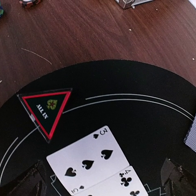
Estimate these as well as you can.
The image puts point column 170, row 87 at a depth of eighteen centimetres.
The distance separating the red-edged triangle marker at column 48, row 107 and point column 134, row 106 is roughly ten centimetres.
The distance between the camera and the red-edged triangle marker at column 48, row 107 comes out to fifteen centimetres.
Between point column 153, row 54 and point column 131, row 189, the one closer to the camera is point column 131, row 189.
